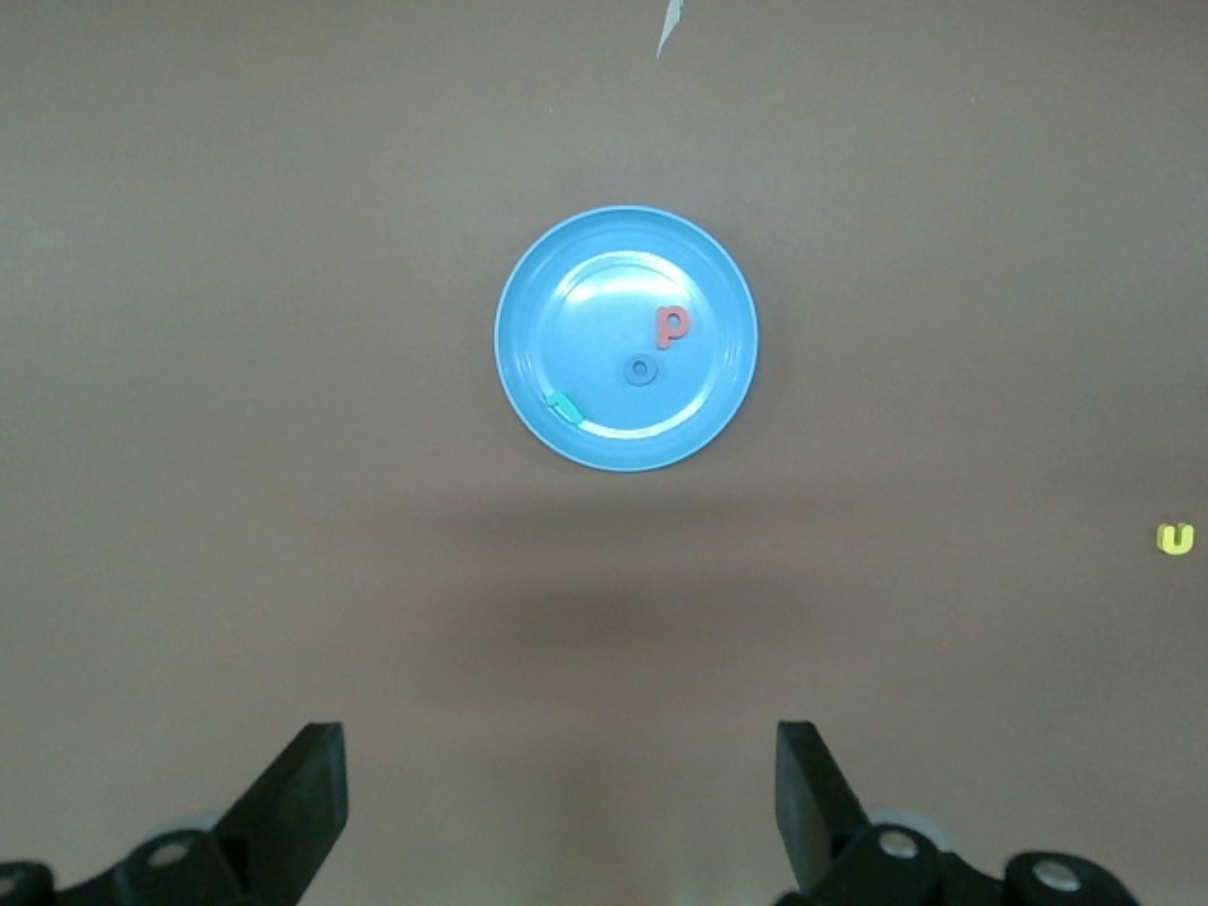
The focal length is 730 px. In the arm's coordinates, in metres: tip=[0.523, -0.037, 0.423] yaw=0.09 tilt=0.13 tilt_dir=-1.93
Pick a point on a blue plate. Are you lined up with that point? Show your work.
Blue plate: at (627, 331)
Where the gripper would land: (626, 431)
Error right in the picture ≈ 0.002 m
Error up in the picture ≈ 0.078 m
Picture right, in the arm's axes = (cos(yaw), sin(yaw)) = (cos(0.09), sin(0.09)) = (0.996, 0.090)
Picture up, in the arm's axes = (-sin(yaw), cos(yaw)) = (-0.090, 0.996)
Move = error right × picture right + error up × picture up = 0.002 × (0.996, 0.090) + 0.078 × (-0.090, 0.996) = (-0.005, 0.078) m
New position = tip + move = (0.523, -0.037) + (-0.005, 0.078) = (0.518, 0.041) m
Distance to move = √((-0.005)² + 0.078²) = 0.078 m
Lined up (within 0.02 m)? 0.078 ≥ 0.02, so no
